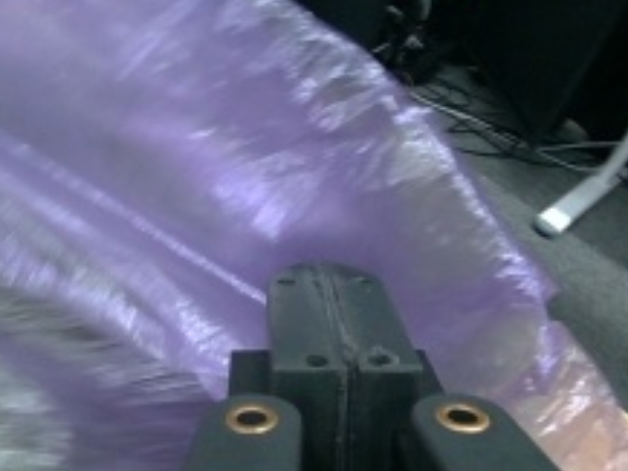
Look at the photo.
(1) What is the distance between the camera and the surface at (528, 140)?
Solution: about 1.76 metres
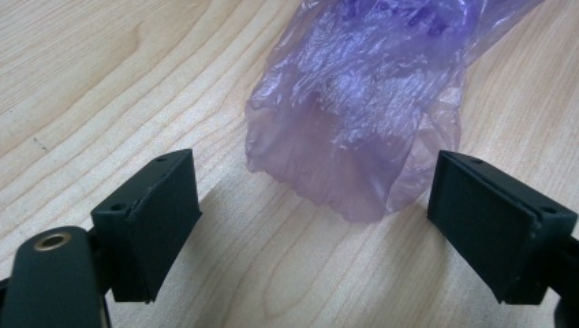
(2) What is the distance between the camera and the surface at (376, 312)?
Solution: about 0.09 metres
